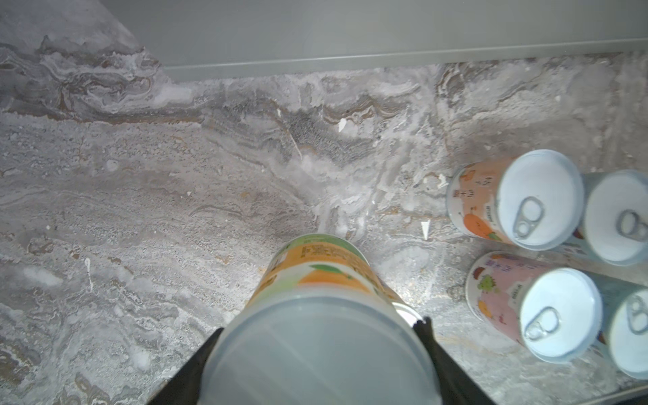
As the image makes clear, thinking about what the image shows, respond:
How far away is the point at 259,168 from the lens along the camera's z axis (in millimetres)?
219

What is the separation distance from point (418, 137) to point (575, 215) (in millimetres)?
136

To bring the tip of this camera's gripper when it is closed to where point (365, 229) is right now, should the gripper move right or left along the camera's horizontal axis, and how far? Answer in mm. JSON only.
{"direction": "right", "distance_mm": 50}

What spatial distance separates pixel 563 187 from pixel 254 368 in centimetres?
25.2

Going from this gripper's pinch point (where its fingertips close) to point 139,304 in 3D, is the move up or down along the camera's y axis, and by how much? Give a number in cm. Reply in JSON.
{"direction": "down", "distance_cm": 3.3}

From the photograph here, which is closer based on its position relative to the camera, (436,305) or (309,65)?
(309,65)

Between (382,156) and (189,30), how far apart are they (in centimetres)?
18.1

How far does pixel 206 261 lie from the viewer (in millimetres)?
218

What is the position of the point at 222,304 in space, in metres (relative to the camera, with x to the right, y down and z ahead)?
(-0.092, 0.087, 0.221)

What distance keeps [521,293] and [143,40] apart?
338 mm

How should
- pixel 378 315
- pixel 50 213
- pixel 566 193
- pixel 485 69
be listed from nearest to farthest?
pixel 378 315 → pixel 566 193 → pixel 50 213 → pixel 485 69

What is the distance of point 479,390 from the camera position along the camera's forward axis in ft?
0.205

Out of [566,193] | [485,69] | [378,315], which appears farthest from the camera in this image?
[485,69]

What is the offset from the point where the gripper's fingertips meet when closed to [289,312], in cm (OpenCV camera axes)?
(-0.7, -2.4, -3.0)

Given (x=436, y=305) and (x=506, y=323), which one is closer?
(x=506, y=323)

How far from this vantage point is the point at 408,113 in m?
0.230

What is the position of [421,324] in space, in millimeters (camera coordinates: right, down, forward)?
(41, 43, 90)

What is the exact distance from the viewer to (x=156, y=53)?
17.1cm

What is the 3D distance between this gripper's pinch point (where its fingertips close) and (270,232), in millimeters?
139

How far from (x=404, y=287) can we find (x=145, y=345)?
0.260 metres

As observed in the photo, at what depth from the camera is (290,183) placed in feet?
0.729

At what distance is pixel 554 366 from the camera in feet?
0.848

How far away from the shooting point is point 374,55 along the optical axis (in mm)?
204

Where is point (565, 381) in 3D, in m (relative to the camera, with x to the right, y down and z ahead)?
(0.286, 0.185, 0.261)

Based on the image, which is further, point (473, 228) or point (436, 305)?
point (436, 305)

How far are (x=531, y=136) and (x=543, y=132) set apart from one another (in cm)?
1.5

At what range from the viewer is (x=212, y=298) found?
0.220m
